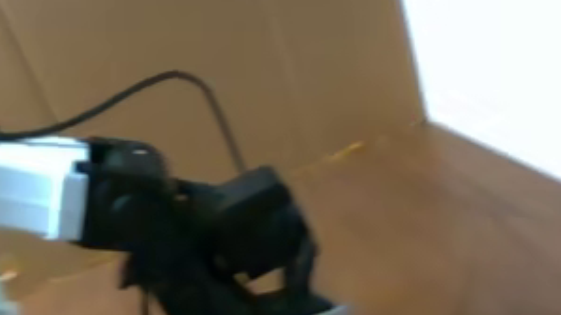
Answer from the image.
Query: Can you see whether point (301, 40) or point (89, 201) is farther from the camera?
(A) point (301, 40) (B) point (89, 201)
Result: (A)
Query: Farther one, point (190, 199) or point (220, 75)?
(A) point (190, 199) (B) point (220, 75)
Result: (B)
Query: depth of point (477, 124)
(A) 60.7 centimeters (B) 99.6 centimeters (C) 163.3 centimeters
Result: (B)
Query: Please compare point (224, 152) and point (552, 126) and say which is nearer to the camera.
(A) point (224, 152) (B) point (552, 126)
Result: (B)
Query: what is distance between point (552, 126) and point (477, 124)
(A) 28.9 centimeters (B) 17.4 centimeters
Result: (B)
